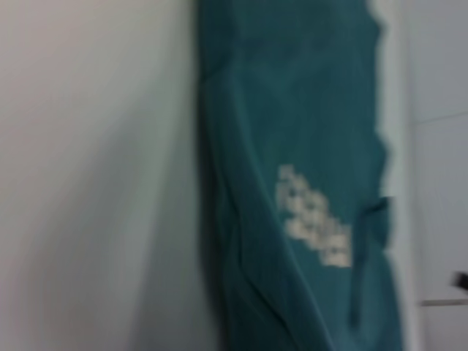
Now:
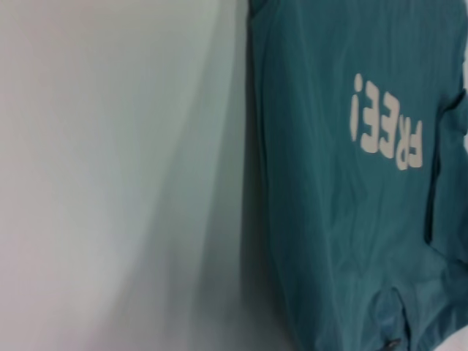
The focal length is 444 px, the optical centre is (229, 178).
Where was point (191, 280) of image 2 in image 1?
out of view
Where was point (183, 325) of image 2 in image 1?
out of view
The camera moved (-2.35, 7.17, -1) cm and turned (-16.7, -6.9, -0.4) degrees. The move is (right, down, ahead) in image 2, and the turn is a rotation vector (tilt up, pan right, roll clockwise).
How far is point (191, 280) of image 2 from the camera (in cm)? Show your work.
Match in image 1: out of view, so can't triangulate
Depth ≈ 19.0 cm
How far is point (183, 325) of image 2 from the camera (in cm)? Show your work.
Match in image 1: out of view, so can't triangulate
Depth ≈ 18.6 cm
